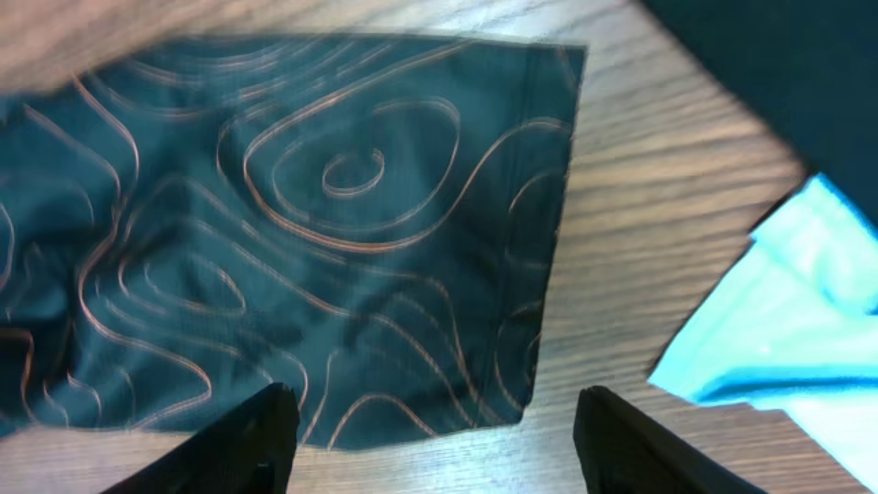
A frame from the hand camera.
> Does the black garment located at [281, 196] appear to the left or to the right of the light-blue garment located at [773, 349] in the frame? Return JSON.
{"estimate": "left"}
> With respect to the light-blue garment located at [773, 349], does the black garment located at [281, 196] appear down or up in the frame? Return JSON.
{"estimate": "up"}
